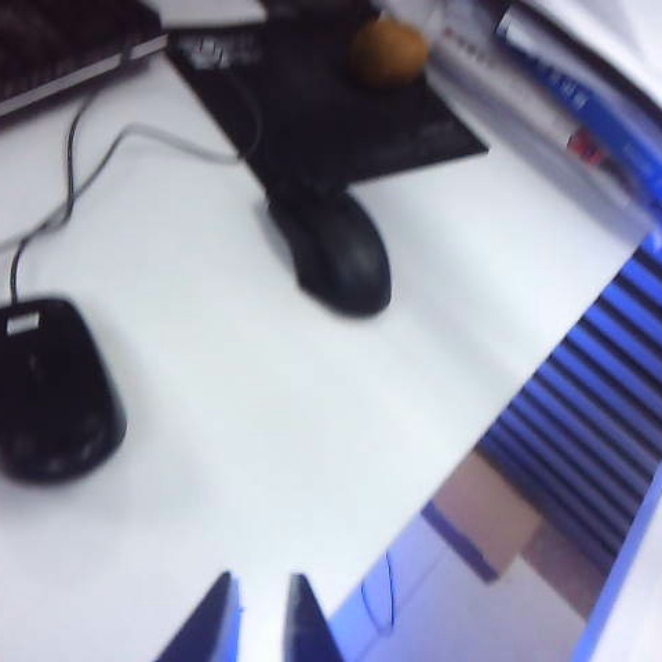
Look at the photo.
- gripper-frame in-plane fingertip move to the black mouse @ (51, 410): left 0.107m; down 0.077m
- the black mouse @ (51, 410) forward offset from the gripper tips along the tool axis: 0.149m
